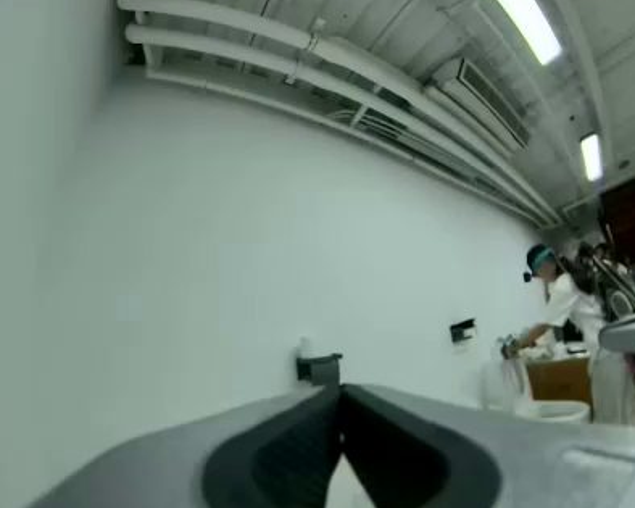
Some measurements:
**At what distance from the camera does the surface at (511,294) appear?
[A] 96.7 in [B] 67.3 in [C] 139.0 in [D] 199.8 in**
A

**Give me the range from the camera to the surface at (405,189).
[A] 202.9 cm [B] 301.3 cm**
A

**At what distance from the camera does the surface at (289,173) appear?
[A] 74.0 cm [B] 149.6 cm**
B

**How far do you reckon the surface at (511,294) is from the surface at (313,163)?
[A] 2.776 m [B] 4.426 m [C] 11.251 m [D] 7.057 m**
A

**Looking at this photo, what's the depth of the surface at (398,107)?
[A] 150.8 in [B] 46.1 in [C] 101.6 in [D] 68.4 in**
D

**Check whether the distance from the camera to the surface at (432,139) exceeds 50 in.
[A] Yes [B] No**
A

